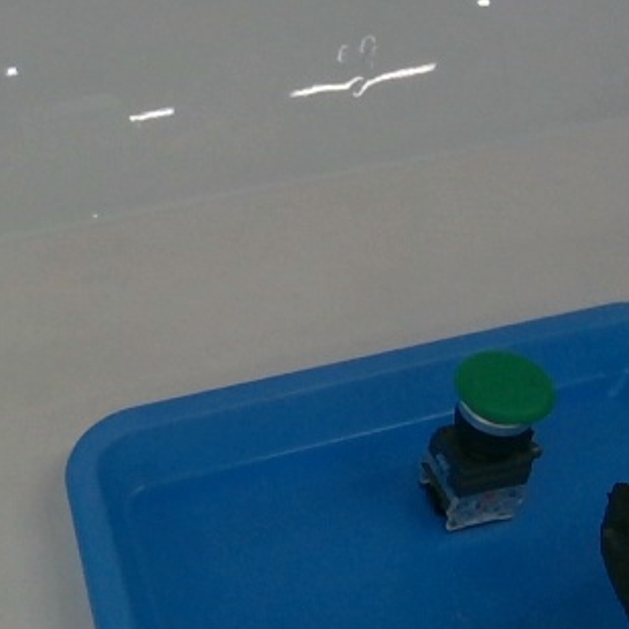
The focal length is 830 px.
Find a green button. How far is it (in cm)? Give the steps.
Location: (504, 386)
Edge pixels: (457, 388), (552, 388)
Apparent size = 552 - 457 = 95 px
Actual size: about 3.6 cm
Distance from the camera = focal length * actual size / apparent size = 830 * 3.6 / 95 = 31.5 cm
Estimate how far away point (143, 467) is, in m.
0.366
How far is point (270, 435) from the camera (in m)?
0.378
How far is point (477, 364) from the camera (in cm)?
32.0
